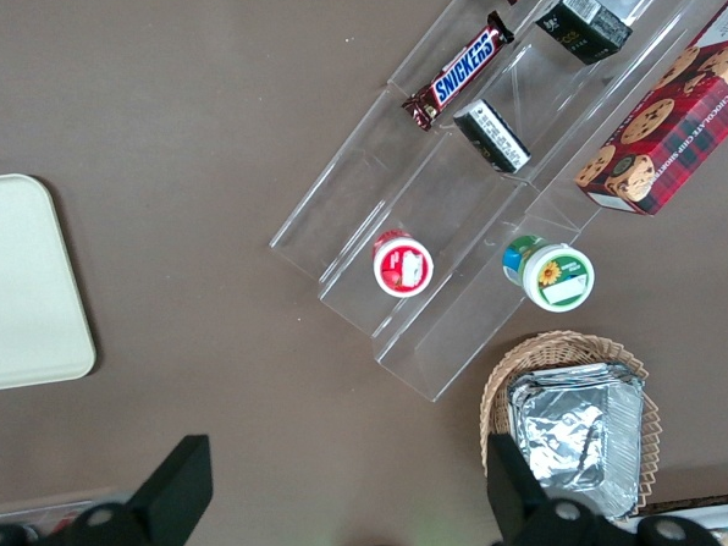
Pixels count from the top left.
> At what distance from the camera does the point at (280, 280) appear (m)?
0.597 m
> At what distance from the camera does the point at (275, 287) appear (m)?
0.599 m
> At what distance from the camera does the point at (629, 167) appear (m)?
0.366 m
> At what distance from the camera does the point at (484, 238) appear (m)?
0.556 m
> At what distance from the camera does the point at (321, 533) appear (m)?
0.677 m
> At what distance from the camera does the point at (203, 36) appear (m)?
0.531 m
